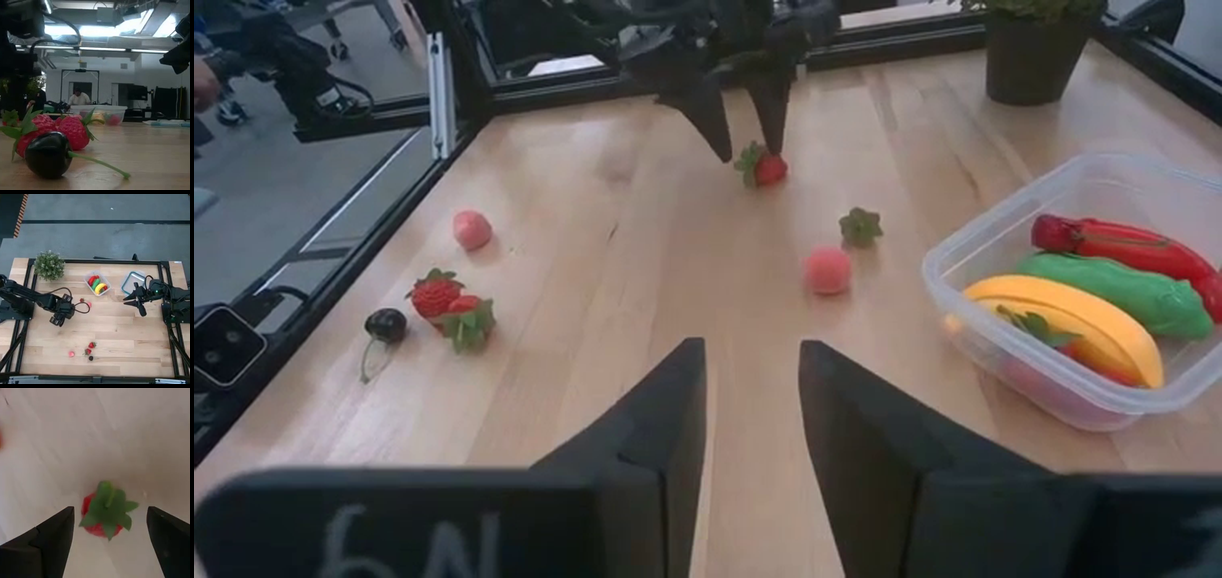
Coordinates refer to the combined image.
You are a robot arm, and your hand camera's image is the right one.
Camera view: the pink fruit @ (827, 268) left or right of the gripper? Right
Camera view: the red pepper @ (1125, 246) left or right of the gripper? Right
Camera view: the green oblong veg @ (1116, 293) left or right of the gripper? Right
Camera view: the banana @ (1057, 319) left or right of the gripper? Right
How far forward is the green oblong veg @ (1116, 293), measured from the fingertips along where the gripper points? 15.4 cm
